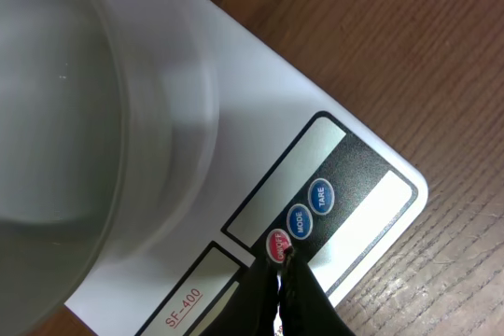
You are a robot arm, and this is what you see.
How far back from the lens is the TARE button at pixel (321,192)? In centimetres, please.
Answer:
12.8
